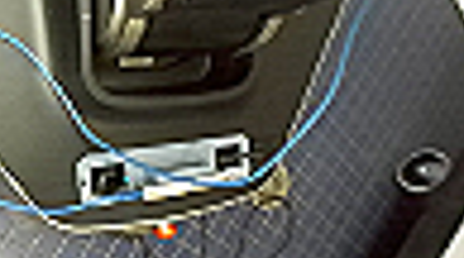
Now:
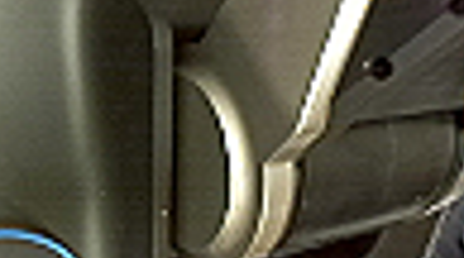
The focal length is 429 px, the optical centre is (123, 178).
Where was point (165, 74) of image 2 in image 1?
out of view
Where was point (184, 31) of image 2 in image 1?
out of view
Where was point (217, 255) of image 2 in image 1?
[116, 33]
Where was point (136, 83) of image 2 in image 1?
out of view
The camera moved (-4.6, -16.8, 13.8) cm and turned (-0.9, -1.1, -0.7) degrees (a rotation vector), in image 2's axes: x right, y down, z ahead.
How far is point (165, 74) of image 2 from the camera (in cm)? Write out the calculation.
Same point in image 1: out of view, so can't triangulate
Estimated depth ≈ 21.4 cm
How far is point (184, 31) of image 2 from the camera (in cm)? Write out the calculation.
Same point in image 1: out of view, so can't triangulate
Estimated depth ≈ 29.3 cm
